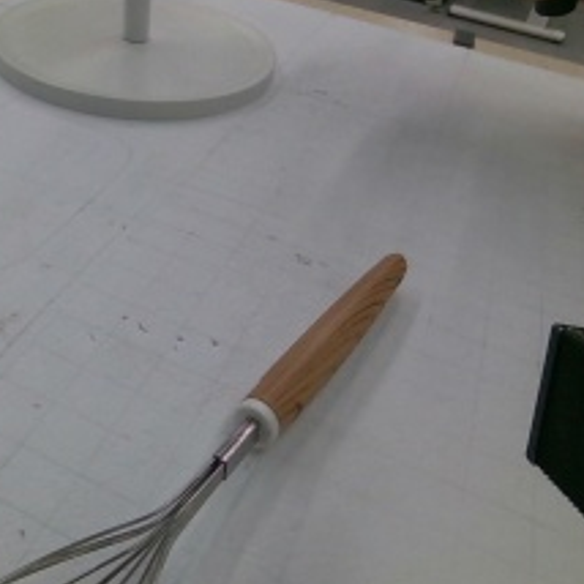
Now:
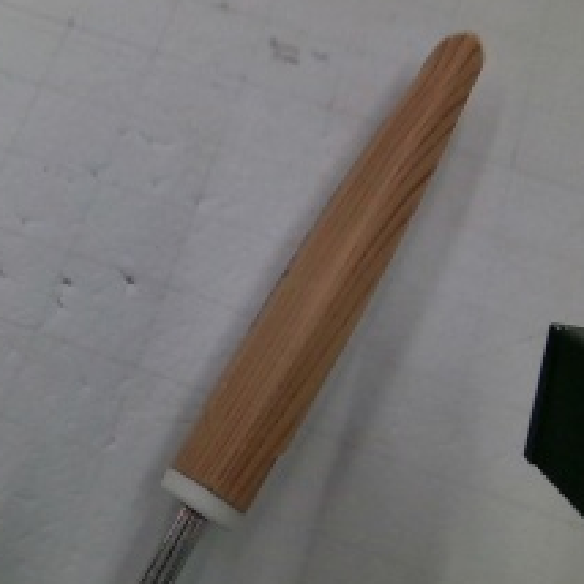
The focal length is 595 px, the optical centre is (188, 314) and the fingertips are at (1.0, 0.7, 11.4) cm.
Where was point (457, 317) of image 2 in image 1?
[401, 384]
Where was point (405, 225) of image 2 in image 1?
[369, 322]
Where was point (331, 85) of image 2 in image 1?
[328, 276]
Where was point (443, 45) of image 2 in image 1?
[385, 257]
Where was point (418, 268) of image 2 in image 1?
[377, 360]
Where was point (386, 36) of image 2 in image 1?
[358, 260]
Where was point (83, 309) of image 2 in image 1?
[188, 352]
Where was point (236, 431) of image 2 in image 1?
[279, 385]
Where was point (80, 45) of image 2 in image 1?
[196, 242]
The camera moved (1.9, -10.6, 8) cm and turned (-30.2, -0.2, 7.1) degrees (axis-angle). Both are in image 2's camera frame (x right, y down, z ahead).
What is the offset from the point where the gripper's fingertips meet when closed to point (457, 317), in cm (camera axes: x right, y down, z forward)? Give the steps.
In image 1: (401, 384)
Lens distortion: small
Without the rotation = (401, 384) rotated by (30.2, 0.2, -7.1) degrees = (411, 25)
Disparity in y = 25 - 317 = -292 px
Pixels from centre = 25 - 314 = -289 px
Depth = (focal length * move down - pixels from centre * move ahead) / disparity = (595 * (-10.6) - (-289) * 8) / (-292) = (-6307 - (-2312)) / (-292) = -3995 / (-292) = 13.7 cm
Right of the camera = (x - centre x) * depth / focal length = (457 - 188) * 13.7 / 595 = 6.2 cm
Down from the camera = (y - centre y) * depth / focal length = (317 - 314) * 13.7 / 595 = 0.1 cm
Offset = (right, down, depth) - fingertips = (6.2, 0.1, 13.7) - (1.0, 0.7, 11.4) = (5.2, -0.6, 2.3) cm
Between the fingers? no
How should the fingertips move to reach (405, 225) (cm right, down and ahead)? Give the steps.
In image 1: (369, 322)
Lens distortion: small
Without the rotation = (369, 322) rotated by (30.2, 0.2, -7.1) degrees = (378, -50)
Disparity in y = -50 - 225 = -275 px
Pixels from centre = -50 - 314 = -364 px
Depth = (focal length * move down - pixels from centre * move ahead) / disparity = (595 * (-10.6) - (-364) * 8) / (-275) = (-6307 - (-2912)) / (-275) = -3395 / (-275) = 12.3 cm
Right of the camera = (x - centre x) * depth / focal length = (405 - 188) * 12.3 / 595 = 4.5 cm
Down from the camera = (y - centre y) * depth / focal length = (225 - 314) * 12.3 / 595 = -1.8 cm
Offset = (right, down, depth) - fingertips = (4.5, -1.8, 12.3) - (1.0, 0.7, 11.4) = (3.5, -2.5, 0.9) cm
Between the fingers? no
